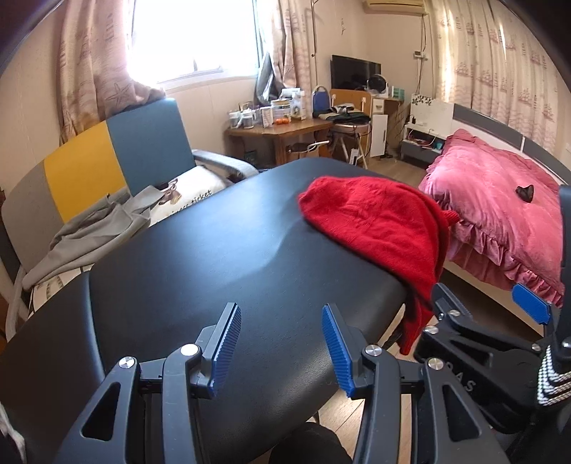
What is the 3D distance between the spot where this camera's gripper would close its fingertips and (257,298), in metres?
0.20

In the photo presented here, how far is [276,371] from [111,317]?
301mm

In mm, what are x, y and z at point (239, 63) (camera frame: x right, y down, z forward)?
(-294, -1354, 1166)

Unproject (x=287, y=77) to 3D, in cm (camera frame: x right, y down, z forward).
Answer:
(5.3, -124.8, 125.7)

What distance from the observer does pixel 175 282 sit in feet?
1.14

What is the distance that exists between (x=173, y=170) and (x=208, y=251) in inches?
31.41

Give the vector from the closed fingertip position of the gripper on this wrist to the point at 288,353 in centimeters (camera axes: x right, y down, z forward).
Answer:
(1.1, 9.6, 12.2)

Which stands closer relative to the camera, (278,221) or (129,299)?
(129,299)

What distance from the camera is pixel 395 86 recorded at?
1.93 m

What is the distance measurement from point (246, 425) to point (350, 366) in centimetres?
20.0

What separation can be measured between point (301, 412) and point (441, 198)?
0.80m

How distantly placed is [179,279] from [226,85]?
4.817 ft

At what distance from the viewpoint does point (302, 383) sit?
22.2cm

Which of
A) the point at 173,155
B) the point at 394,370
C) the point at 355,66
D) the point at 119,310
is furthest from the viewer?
the point at 355,66

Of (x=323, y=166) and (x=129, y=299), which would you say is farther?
(x=323, y=166)

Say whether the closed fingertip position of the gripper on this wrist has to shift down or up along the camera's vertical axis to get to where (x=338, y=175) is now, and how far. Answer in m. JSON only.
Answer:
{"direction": "up", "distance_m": 0.261}

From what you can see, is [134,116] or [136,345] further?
[134,116]

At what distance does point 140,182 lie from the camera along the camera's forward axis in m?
0.87

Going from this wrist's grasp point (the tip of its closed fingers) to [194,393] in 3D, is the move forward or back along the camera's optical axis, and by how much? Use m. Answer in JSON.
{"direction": "back", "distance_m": 0.070}

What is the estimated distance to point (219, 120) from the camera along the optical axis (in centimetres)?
129.3

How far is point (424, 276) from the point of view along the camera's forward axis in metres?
0.31

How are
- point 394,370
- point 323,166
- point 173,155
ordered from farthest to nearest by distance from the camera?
point 173,155 → point 323,166 → point 394,370

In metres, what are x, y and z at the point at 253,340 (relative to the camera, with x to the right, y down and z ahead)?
(-0.035, 0.120, 0.268)

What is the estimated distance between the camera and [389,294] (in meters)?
0.31

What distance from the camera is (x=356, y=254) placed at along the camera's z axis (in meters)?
0.38

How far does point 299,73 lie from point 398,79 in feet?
5.41

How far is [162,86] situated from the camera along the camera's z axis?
90.8 centimetres
